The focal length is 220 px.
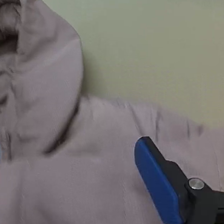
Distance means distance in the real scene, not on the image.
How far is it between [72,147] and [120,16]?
0.291m

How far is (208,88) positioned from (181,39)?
0.103 metres

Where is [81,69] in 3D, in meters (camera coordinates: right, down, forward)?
(-0.033, -0.046, 0.233)

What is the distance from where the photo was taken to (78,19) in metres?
0.407

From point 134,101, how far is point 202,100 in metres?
0.078

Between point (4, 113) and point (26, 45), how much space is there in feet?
0.311

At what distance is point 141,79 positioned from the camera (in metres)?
0.274

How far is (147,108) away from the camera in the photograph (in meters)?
0.204

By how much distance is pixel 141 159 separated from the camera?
0.364 feet

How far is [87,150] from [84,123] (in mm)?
27

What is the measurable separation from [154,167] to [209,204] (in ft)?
0.106

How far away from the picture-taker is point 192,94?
24.2 centimetres

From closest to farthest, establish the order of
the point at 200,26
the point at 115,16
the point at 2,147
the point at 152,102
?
the point at 2,147, the point at 152,102, the point at 200,26, the point at 115,16

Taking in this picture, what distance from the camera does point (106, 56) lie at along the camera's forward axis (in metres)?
0.315

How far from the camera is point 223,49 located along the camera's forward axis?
278 millimetres

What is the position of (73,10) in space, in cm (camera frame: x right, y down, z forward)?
(-7.9, -22.3, 44.0)

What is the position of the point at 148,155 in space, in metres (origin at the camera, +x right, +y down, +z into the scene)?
(0.018, 0.021, 0.103)

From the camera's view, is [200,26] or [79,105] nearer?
[79,105]

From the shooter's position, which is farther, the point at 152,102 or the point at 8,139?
the point at 152,102

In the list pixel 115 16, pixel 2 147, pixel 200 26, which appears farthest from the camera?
pixel 115 16

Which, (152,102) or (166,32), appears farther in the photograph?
(166,32)

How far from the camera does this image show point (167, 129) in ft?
0.608

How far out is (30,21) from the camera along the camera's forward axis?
256mm
